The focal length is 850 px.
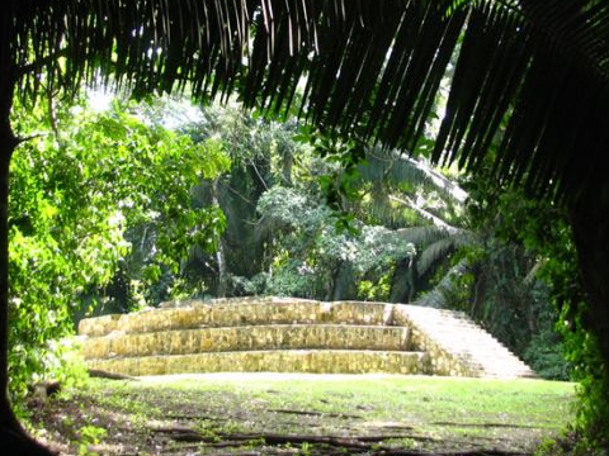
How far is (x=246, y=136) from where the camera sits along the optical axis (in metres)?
30.1

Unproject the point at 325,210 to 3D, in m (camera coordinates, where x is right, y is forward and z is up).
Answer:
(0.71, 29.09, 0.59)

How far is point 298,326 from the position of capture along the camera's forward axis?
22.5 metres

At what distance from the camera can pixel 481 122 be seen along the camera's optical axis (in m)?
2.67

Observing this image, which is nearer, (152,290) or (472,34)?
(472,34)

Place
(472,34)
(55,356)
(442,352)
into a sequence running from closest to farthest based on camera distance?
(472,34), (55,356), (442,352)

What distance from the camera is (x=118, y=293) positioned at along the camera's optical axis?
3564cm

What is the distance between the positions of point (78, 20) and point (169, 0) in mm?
253

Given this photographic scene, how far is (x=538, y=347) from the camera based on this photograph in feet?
84.3

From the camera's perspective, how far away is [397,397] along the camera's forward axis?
14828mm

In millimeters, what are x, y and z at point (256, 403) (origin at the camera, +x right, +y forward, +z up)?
(-765, 13809, -2802)

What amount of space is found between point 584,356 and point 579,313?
56cm

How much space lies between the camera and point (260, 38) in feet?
7.84

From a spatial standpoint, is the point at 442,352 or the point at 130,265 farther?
the point at 130,265

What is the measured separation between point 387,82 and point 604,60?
0.64 metres

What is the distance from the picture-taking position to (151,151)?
912cm

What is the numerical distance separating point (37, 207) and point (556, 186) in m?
6.93

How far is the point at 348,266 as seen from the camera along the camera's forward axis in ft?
104

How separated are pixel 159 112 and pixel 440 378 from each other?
1354cm

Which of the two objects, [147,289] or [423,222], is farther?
[147,289]

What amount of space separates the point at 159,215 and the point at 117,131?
281cm

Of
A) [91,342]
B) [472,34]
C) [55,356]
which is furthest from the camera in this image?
[91,342]

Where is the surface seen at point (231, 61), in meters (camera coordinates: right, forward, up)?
(-0.20, 2.33, 0.46)
